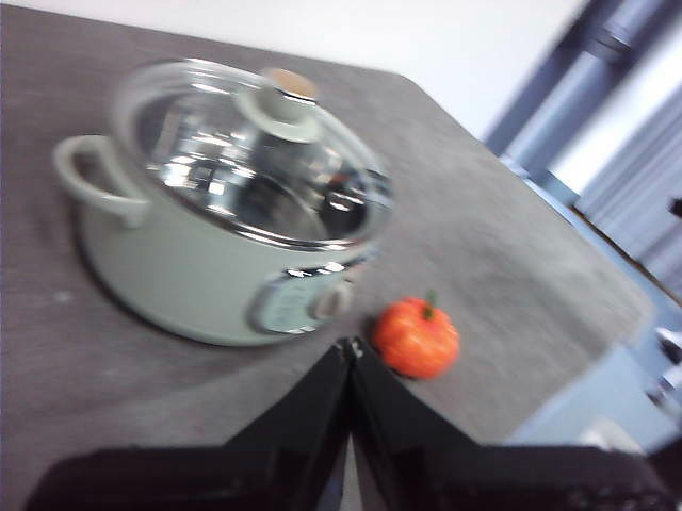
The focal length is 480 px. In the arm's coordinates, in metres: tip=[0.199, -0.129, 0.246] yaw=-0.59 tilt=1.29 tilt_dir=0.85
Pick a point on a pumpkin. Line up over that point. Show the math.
Pumpkin: at (417, 338)
Spot straight below the gripper: below the image
Gap right in the image: about 0.159 m
Gap up in the image: about 0.223 m
Image right, in the arm's axes = (cos(yaw), sin(yaw)) = (cos(-0.59), sin(-0.59)) = (0.831, -0.556)
Image up, in the arm's axes = (-sin(yaw), cos(yaw)) = (0.556, 0.831)
Move = gap right * image right + gap up * image up = 0.159 * (0.831, -0.556) + 0.223 * (0.556, 0.831) = (0.256, 0.097) m
Goal = tip + move = (0.199, -0.129) + (0.256, 0.097) = (0.455, -0.032) m
Length of the move = sqrt(0.256^2 + 0.097^2) = 0.274 m
Lined up to begin with (within 0.02 m)? 0.274 >= 0.02, so no
